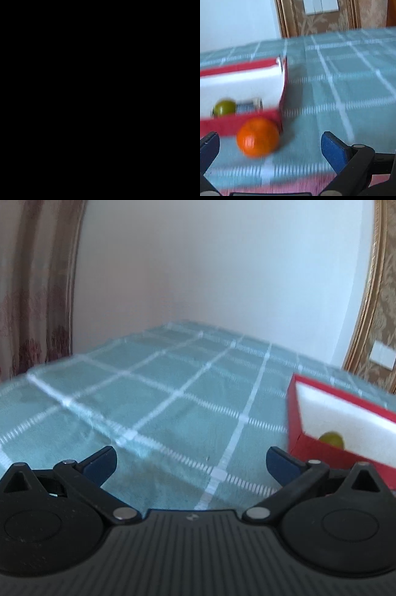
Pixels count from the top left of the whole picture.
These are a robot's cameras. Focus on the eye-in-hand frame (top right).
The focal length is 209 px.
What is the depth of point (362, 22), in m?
1.036
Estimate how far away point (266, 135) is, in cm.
20.3
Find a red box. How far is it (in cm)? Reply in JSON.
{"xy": [206, 122], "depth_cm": 24.2}
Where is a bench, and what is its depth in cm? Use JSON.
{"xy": [370, 89], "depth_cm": 29.7}
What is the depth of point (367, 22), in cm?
103.9
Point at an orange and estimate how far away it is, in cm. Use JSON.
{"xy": [258, 136], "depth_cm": 20.1}
